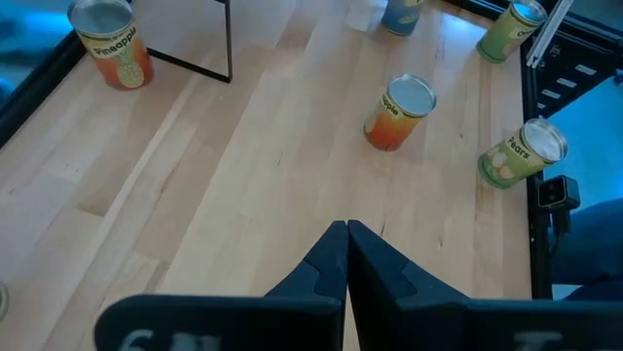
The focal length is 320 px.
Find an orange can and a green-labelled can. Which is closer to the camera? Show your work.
Orange can: pixel (102, 20), depth ≈ 36.3 cm
Green-labelled can: pixel (535, 147), depth ≈ 42.2 cm
Compare the depths: 36.3 < 42.2
Closer: orange can
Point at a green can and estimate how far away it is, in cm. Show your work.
Location: (524, 16)
Opposite edges: (498, 17), (522, 41)
Span in the image = √((522 − 498)² + (41 − 17)²) = 34 px
True span ≈ 6.2 cm
Distance = focal length × true span ÷ span in the image = 320 × 6.2 ÷ 34 = 58.4 cm
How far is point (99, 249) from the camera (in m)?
0.353
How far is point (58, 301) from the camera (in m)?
0.325
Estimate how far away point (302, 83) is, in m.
0.509
